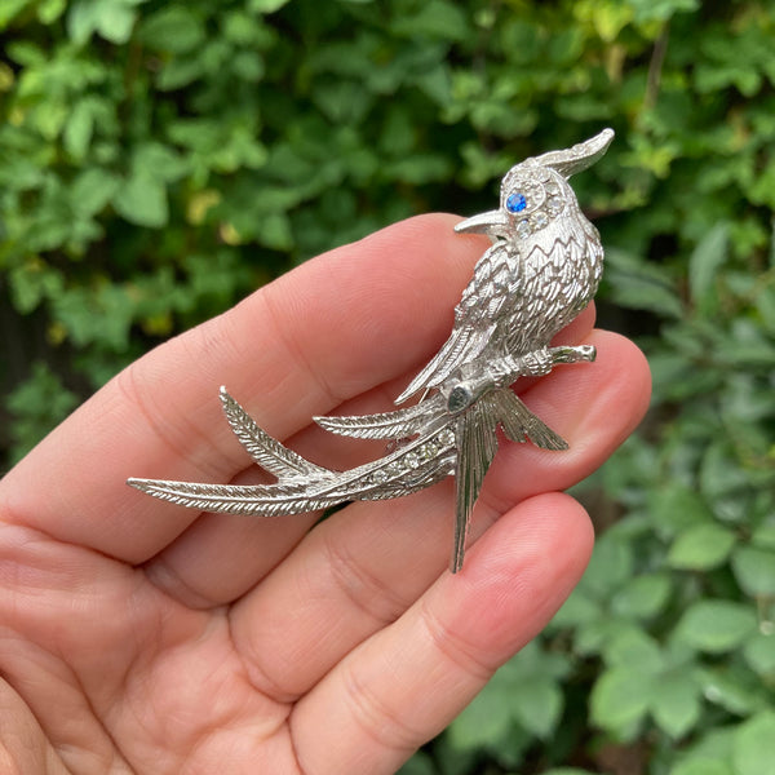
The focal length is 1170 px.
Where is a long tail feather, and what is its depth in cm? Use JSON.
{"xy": [235, 497], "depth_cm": 15.9}
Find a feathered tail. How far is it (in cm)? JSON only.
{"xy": [380, 477], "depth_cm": 16.0}
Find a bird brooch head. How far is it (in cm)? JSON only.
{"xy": [537, 191], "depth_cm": 15.6}
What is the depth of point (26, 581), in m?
0.16
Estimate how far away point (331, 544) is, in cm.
17.2
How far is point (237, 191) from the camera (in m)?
0.21
